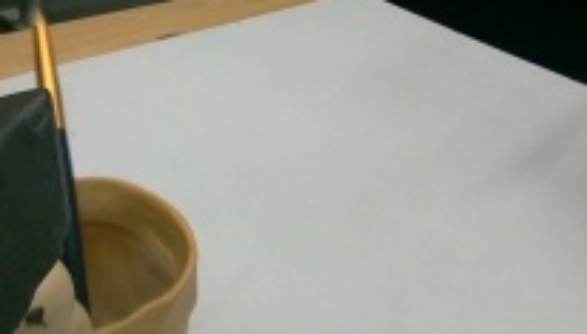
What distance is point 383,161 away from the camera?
1.333 feet

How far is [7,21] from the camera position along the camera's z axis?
6.224 ft

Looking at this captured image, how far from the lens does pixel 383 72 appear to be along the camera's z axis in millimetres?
526

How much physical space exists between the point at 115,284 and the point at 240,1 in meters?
0.482

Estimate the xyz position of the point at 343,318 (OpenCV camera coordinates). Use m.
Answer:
(0.023, 0.069, 0.286)

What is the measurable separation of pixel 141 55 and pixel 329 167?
17.9 cm

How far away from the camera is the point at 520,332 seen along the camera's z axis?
0.986 ft

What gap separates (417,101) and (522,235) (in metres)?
0.160

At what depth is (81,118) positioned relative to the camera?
1.244 feet

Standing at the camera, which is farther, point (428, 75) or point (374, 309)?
point (428, 75)

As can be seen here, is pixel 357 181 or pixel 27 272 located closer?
pixel 27 272

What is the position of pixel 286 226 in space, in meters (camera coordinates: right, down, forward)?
(-0.004, 0.032, 0.332)

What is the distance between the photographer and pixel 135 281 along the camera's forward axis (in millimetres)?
223

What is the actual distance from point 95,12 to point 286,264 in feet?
6.643

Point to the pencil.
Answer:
(49, 67)

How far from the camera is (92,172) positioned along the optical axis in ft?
1.106

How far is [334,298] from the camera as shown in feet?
0.969

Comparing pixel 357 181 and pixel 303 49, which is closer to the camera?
pixel 357 181
